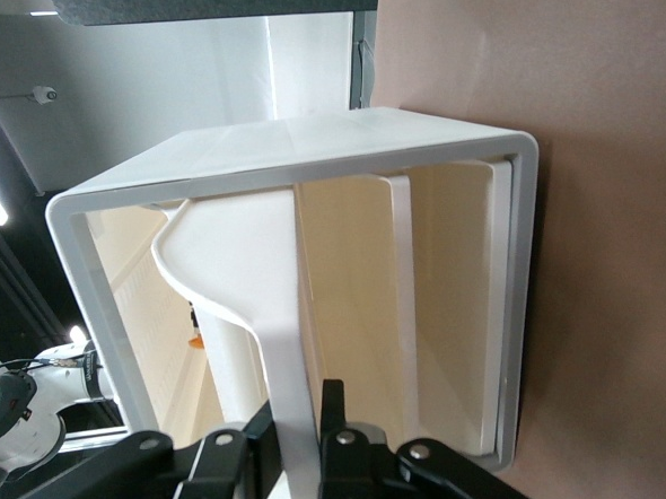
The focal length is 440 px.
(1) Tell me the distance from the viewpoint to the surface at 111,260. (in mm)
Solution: 292mm or so.
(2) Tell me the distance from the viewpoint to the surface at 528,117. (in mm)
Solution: 289mm or so.
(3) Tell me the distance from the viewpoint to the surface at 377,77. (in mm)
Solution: 662mm or so.
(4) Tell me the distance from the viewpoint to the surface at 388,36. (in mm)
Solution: 585mm or so.
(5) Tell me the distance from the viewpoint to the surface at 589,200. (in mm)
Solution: 240mm or so.
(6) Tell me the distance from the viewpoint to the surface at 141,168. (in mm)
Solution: 292mm or so.
